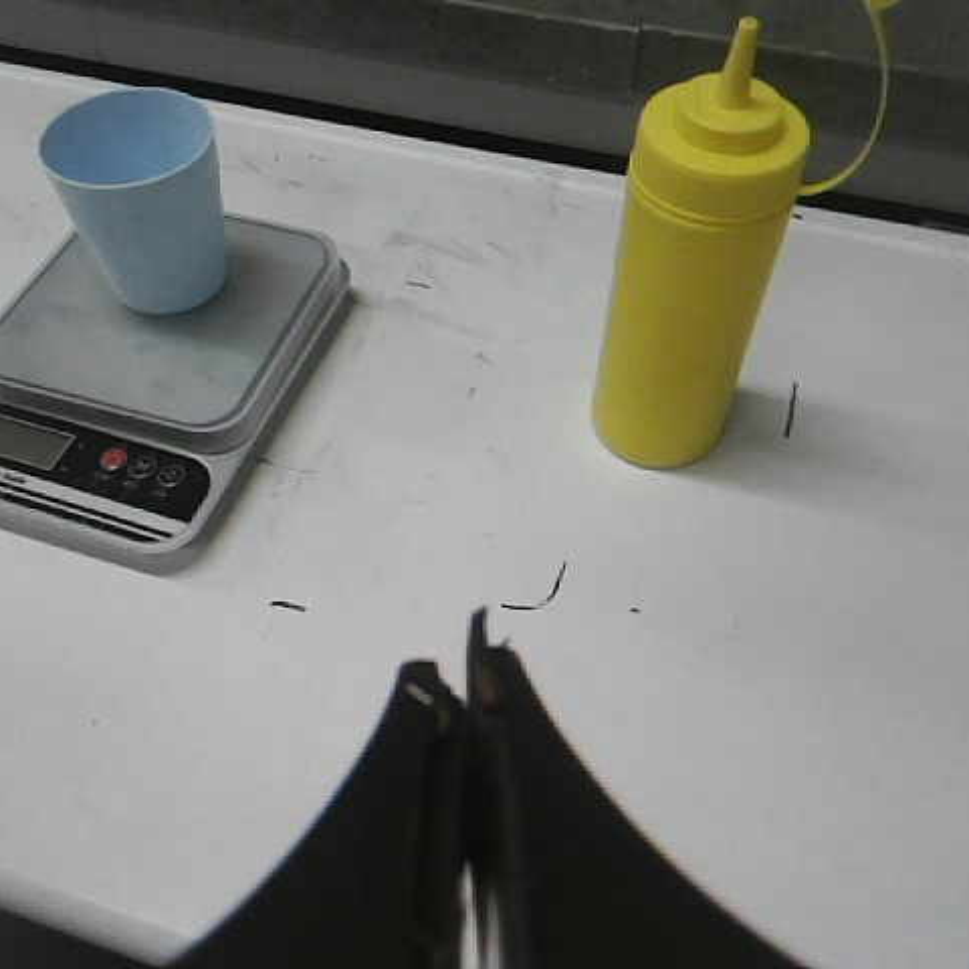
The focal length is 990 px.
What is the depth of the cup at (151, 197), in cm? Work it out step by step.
Physical size ~ 6.8 cm
Edges: (80, 233), (217, 164)
Size in the image = sqrt((217 - 80)**2 + (233 - 164)**2) = 153 px
Depth = focal length * physical size / size in the image = 990 * 6.8 / 153 = 44.0 cm
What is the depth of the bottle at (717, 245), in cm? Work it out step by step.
Physical size ~ 5.8 cm
Edges: (623, 223), (774, 259)
Size in the image = sqrt((774 - 623)**2 + (259 - 223)**2) = 155 px
Depth = focal length * physical size / size in the image = 990 * 5.8 / 155 = 37.0 cm
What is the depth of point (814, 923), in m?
0.34
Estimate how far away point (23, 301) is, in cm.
49.3
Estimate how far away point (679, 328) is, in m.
0.40
